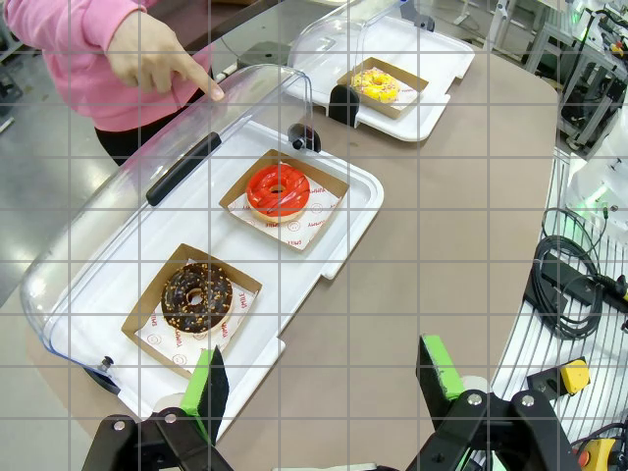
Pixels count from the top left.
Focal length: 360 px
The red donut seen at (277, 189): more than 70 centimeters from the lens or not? nope
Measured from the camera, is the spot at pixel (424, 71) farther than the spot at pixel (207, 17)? yep
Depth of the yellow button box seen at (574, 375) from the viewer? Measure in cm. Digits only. 49.3
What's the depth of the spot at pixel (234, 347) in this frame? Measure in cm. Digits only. 40.9
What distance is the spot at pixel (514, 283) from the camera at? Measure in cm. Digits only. 47.1
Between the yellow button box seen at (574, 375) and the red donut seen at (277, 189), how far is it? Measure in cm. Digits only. 62.1
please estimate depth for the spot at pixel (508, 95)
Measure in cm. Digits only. 70.8
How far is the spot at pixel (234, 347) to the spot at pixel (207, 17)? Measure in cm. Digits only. 50.0
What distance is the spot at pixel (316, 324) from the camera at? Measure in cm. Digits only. 43.7
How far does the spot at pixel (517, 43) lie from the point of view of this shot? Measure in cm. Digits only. 241.6
